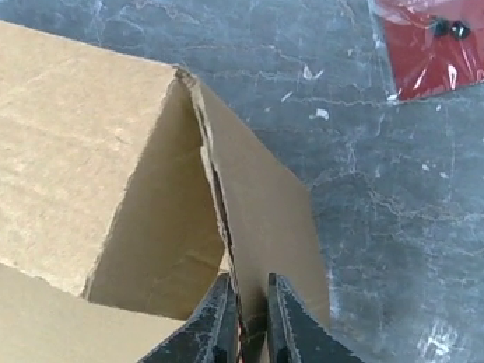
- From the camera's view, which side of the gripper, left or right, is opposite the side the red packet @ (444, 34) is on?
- left
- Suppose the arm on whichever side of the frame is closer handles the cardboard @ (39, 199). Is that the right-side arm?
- no
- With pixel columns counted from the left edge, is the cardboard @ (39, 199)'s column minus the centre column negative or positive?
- negative
